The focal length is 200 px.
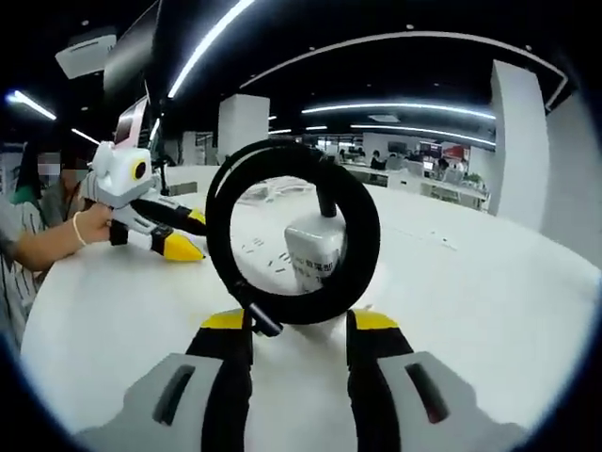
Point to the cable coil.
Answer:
[218, 226]

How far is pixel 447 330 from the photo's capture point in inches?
4.72

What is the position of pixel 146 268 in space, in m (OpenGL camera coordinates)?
(-0.192, -0.054, -0.189)

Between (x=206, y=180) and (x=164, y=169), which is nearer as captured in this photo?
(x=164, y=169)

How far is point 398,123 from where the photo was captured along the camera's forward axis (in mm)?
4206

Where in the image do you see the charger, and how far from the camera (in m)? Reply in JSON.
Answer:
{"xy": [316, 254], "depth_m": 0.106}

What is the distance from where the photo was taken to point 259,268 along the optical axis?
174 millimetres

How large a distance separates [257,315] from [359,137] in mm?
5430

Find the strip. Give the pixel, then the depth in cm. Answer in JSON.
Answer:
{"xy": [249, 251], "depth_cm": 19.7}

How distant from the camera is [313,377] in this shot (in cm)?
9.7

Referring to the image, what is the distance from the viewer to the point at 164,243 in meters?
0.20

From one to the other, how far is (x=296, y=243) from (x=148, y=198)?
24.7 cm

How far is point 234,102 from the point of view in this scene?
12.683ft

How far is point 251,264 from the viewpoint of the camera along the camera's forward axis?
181 mm

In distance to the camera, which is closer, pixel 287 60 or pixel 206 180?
pixel 206 180

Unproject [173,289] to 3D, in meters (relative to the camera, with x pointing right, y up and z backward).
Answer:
(-0.129, -0.065, -0.165)

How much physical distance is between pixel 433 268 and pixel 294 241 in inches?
8.48

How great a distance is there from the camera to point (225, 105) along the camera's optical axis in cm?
409.1

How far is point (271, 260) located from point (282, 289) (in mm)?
38

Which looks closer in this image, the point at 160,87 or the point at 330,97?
the point at 160,87
